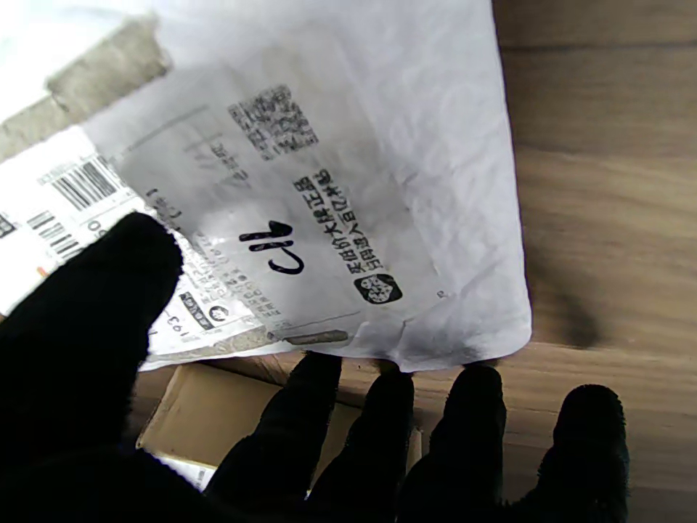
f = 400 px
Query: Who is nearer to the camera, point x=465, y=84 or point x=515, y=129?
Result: Point x=465, y=84.
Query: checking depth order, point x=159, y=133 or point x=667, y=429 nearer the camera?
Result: Point x=159, y=133.
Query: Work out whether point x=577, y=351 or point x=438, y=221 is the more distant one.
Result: Point x=577, y=351.
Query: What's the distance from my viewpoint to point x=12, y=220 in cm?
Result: 12.3 centimetres.
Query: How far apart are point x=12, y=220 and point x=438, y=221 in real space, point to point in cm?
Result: 12.8 centimetres.
